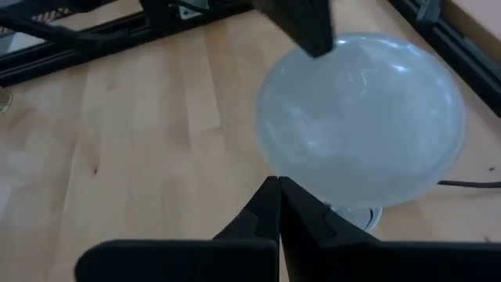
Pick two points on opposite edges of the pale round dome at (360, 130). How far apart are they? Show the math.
True size ≈ 9.1 cm
Endpoints: (360, 34), (360, 207)
Apparent size = 207 − 34 = 173 px
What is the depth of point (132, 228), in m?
0.282
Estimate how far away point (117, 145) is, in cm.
34.9
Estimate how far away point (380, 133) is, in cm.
12.0
